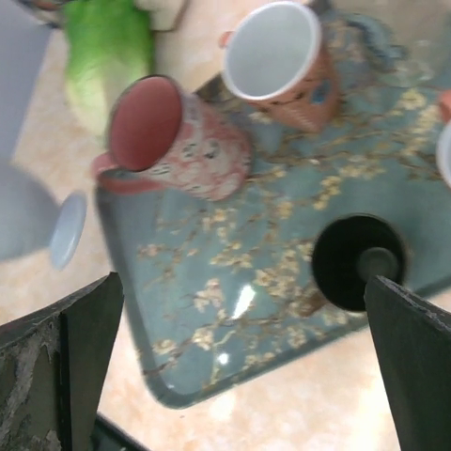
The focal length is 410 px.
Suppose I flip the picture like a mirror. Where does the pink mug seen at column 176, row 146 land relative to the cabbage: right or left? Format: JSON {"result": "left"}
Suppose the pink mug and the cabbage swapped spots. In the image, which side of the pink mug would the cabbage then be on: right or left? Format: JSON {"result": "right"}
